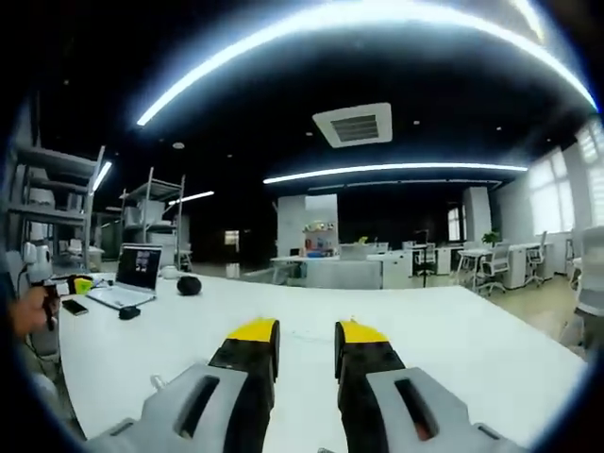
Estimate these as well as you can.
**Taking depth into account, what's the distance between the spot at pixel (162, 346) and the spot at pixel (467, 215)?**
6.55 m

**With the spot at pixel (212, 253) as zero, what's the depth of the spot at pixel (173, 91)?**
-3.86 m

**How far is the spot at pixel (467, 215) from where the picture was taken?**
4.43 m

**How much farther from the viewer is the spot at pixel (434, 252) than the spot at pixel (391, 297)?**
3.67 m

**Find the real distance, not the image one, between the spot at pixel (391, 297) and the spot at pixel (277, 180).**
4.20 m

